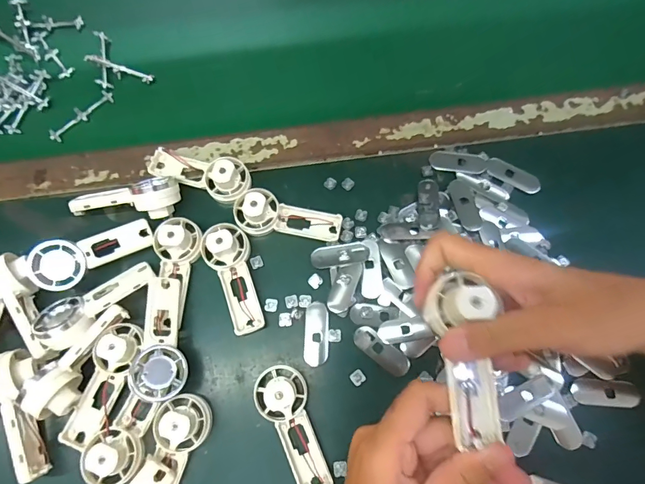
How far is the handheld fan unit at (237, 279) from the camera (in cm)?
33.1
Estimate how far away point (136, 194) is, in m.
0.333
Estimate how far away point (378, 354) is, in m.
0.321
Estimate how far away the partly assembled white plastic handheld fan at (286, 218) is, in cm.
34.9
